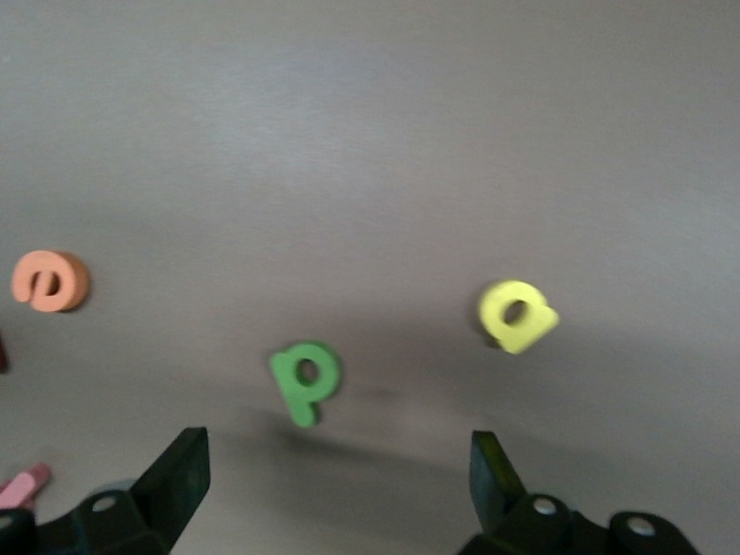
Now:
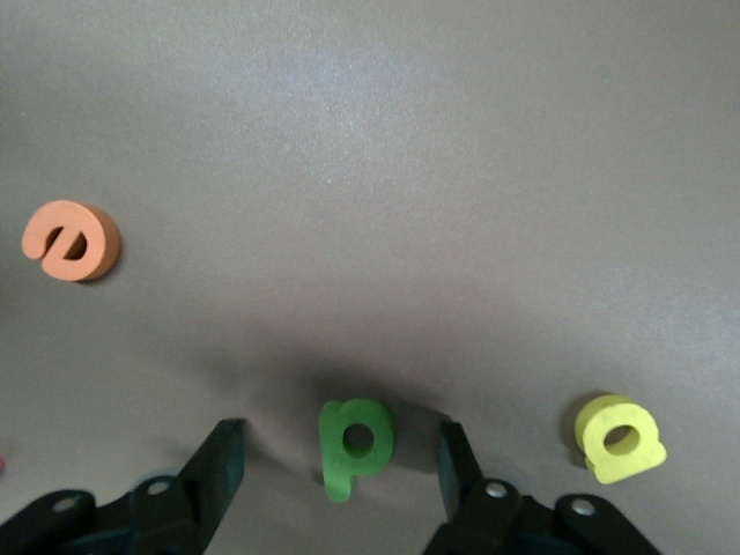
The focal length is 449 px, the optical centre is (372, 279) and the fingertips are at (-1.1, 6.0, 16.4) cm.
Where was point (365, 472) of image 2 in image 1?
[321, 396]
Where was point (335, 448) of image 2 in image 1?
[290, 383]
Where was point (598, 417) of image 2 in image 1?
[493, 301]
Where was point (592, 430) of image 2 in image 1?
[491, 313]
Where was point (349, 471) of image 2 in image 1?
[307, 399]
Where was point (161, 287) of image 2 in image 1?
[129, 300]
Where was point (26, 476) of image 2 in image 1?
[69, 476]
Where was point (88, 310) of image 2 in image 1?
[77, 332]
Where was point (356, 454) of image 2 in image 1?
[308, 383]
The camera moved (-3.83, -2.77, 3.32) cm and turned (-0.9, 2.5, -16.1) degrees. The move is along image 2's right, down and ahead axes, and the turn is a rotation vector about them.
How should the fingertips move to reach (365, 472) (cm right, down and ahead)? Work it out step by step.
In image 1: (321, 396)
Lens distortion: small
Corrected for the turn = (321, 396) rotated by (0.9, -2.5, 16.1) degrees = (272, 368)
Disparity in y = 368 - 472 = -104 px
Pixels from centre = 368 - 279 = 89 px
Depth = (focal length * move down - pixels from centre * move ahead) / disparity = (449 * (-2.77) - 89 * 3.32) / (-104) = (-1243.73 - 295.48) / (-104) = -1539.21 / (-104) = 14.8 cm
Right of the camera = (x - centre x) * depth / focal length = (365 - 372) * 14.8 / 449 = -0.2 cm
Down from the camera = (y - centre y) * depth / focal length = (472 - 279) * 14.8 / 449 = 6.4 cm
From the fingertips = (right, down, depth) - fingertips = (-0.2, 6.4, 14.8) - (-1.1, 6.0, 16.4) = (0.9, 0.4, -1.6) cm
Between the fingers? yes
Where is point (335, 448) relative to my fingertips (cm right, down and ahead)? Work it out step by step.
In image 1: (290, 383)
Lens distortion: small
Corrected for the turn = (290, 383) rotated by (0.9, -2.5, 16.1) degrees = (245, 347)
Disparity in y = 347 - 448 = -101 px
Pixels from centre = 347 - 279 = 68 px
Depth = (focal length * move down - pixels from centre * move ahead) / disparity = (449 * (-2.77) - 68 * 3.32) / (-101) = (-1243.73 - 225.76) / (-101) = -1469.49 / (-101) = 14.5 cm
Right of the camera = (x - centre x) * depth / focal length = (335 - 372) * 14.5 / 449 = -1.2 cm
Down from the camera = (y - centre y) * depth / focal length = (448 - 279) * 14.5 / 449 = 5.5 cm
From the fingertips = (right, down, depth) - fingertips = (-1.2, 5.5, 14.5) - (-1.1, 6.0, 16.4) = (-0.1, -0.5, -1.9) cm
Between the fingers? yes
